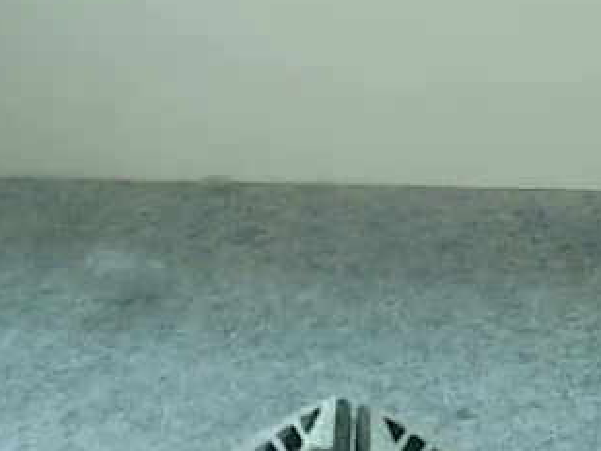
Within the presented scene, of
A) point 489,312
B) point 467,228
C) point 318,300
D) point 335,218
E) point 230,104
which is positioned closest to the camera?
point 489,312

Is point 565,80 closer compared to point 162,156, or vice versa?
point 565,80

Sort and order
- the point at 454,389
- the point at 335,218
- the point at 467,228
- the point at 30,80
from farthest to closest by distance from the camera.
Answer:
1. the point at 30,80
2. the point at 335,218
3. the point at 467,228
4. the point at 454,389

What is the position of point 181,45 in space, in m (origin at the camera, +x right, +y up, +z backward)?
(-0.064, 0.099, -0.502)

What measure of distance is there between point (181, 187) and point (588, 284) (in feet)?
0.847

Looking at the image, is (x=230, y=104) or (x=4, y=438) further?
(x=230, y=104)

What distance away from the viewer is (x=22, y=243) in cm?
50.3

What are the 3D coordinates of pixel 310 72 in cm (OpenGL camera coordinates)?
(0.6, 8.3, -48.1)

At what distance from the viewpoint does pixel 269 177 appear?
0.523 meters

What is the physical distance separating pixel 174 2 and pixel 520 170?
0.207 metres

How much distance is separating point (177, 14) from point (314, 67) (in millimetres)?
80

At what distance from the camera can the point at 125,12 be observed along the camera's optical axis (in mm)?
505

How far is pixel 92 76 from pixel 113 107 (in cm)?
2.1

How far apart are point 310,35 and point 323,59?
1.4 centimetres

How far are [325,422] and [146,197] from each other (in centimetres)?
41.7

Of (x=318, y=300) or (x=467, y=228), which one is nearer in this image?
(x=318, y=300)

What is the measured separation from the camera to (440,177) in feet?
1.580

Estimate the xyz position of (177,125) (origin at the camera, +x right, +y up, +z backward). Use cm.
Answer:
(-7.1, 5.8, -53.0)

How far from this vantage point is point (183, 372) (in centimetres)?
37.1

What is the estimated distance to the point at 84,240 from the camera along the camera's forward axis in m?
0.493

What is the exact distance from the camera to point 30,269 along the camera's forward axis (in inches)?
18.71

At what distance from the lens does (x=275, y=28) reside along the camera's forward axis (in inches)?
18.70

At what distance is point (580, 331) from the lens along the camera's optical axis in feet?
1.130
